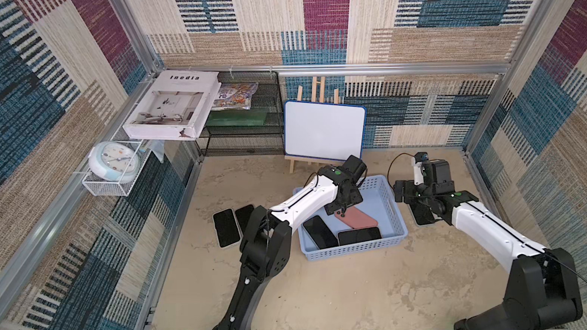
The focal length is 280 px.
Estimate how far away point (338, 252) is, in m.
0.905
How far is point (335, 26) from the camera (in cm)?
86.3
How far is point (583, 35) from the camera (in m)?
0.713
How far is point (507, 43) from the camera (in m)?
0.916
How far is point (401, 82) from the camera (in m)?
1.035
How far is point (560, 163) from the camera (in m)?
0.793
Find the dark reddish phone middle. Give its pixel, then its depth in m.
(421, 218), 1.012 m
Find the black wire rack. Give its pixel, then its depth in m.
(257, 130), 1.171 m
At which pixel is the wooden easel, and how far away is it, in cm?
(321, 82), 98.7 cm
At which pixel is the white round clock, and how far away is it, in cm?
(117, 163), 67.7 cm
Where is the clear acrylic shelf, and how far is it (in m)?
(112, 188), 0.673 m
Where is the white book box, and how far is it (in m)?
(178, 104), 0.767 m
